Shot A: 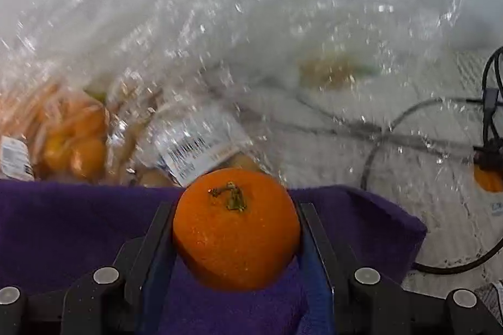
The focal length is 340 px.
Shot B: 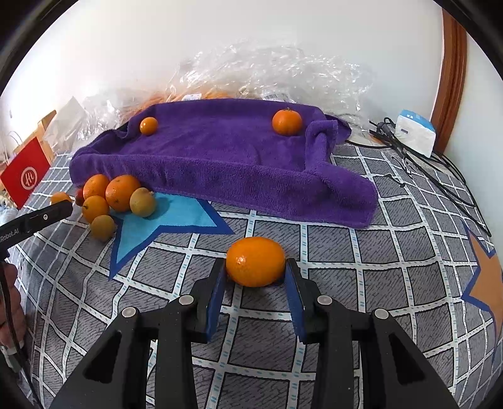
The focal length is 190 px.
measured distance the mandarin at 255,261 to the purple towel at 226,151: 16.2 cm
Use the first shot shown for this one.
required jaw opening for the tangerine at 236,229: 4.0 cm
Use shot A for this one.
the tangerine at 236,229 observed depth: 9.4 cm
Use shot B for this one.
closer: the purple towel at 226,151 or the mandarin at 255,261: the mandarin
